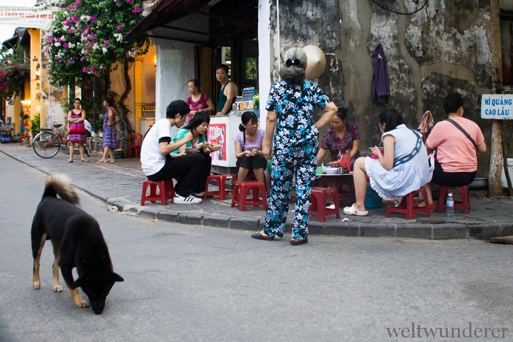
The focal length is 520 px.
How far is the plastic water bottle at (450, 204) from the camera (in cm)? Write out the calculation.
Edges: (450, 192), (450, 217)
Physical size: about 32.9 cm
Apparent size = 217 - 192 = 25 px
Distance = focal length * physical size / apparent size = 520 * 32.9 / 25 = 684.3 cm
